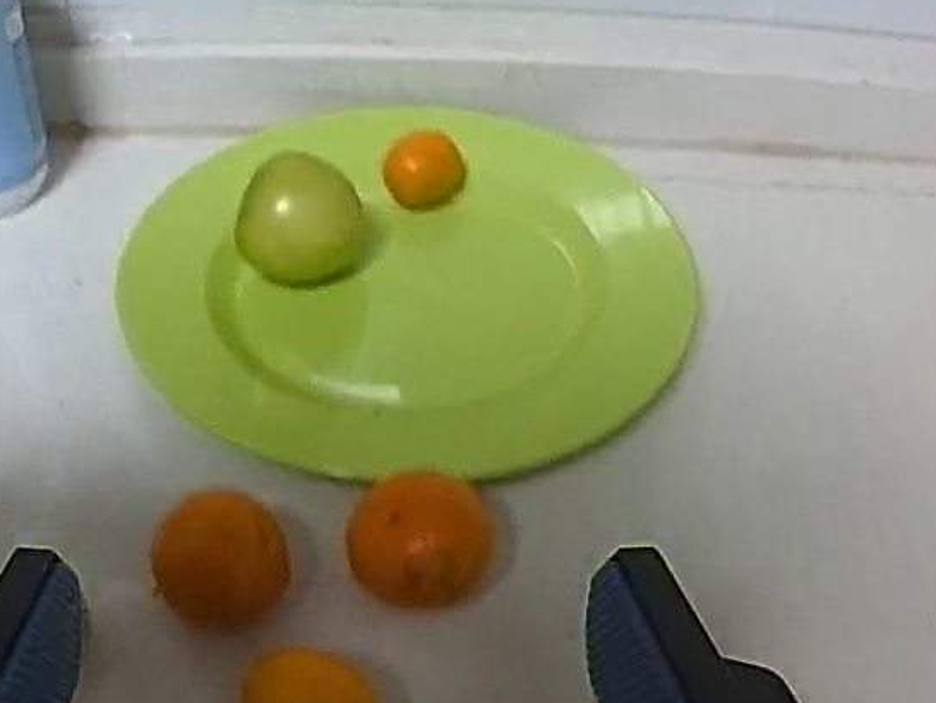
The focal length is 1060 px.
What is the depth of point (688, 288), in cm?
38.3
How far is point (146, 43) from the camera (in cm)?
50.6
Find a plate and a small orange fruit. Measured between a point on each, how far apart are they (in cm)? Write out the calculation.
Plate: pixel (503, 330), depth ≈ 39.2 cm
Small orange fruit: pixel (216, 554), depth ≈ 28.5 cm
Offset across the image ≈ 11.2 cm
Depth offset = 39.2 − 28.5 = 10.7 cm
Straight-line distance = √(offset across the image² + depth offset²) = √(11.2² + 10.7²) = 15.5 cm
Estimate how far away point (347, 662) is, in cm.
26.7
